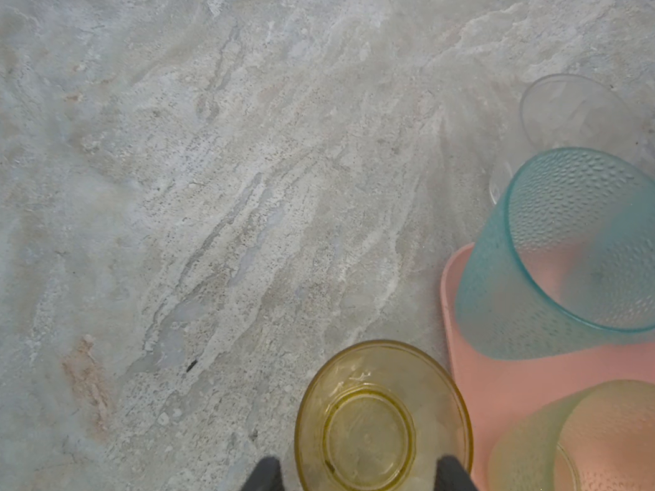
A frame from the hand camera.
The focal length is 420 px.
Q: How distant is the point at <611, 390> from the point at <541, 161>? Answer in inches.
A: 3.6 inches
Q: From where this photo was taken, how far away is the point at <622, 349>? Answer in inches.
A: 10.1 inches
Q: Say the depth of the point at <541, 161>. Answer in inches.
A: 7.0 inches
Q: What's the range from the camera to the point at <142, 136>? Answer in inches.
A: 12.8 inches
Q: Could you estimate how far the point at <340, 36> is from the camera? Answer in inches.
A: 14.5 inches
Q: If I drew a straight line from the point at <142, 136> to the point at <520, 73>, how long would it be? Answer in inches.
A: 12.5 inches
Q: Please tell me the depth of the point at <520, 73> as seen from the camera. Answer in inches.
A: 14.0 inches
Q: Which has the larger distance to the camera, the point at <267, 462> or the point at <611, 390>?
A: The point at <611, 390>
